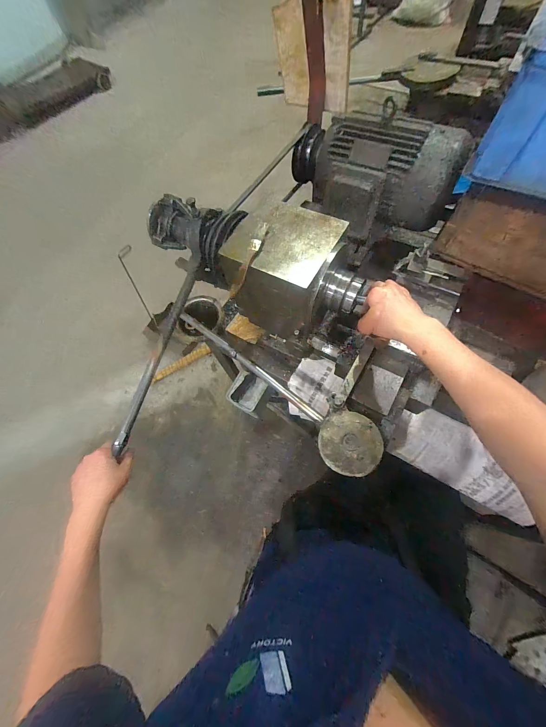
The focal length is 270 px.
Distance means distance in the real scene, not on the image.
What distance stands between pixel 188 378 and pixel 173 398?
13.5 cm

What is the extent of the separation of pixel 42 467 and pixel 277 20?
1.870m

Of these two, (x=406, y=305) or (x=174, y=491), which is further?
(x=174, y=491)

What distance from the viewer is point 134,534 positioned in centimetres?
120.2

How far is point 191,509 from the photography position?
1.264 metres

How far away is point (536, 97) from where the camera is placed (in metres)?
0.328

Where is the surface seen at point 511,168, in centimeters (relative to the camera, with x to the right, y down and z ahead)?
(33.9, -27.8, 38.7)

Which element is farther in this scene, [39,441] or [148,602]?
[39,441]

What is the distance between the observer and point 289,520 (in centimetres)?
54.8

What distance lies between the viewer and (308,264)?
0.443 m

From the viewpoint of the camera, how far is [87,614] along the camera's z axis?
342 millimetres

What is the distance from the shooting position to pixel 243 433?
138.7 centimetres

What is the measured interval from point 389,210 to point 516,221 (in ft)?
0.792

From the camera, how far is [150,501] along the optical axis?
1.271 meters

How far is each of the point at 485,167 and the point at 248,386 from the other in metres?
0.620

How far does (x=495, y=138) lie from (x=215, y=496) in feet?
4.712

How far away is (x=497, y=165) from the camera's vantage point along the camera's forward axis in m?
0.396

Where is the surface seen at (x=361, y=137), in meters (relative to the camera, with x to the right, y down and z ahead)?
(0.190, -0.484, 0.585)

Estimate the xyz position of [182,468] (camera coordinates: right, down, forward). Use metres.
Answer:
(-0.448, 0.524, 1.357)

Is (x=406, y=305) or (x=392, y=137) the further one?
(x=392, y=137)

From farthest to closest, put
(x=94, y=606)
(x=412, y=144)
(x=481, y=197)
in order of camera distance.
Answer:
(x=412, y=144), (x=481, y=197), (x=94, y=606)

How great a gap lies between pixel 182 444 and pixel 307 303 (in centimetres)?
119.4

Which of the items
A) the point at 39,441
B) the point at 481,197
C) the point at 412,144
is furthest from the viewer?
the point at 39,441
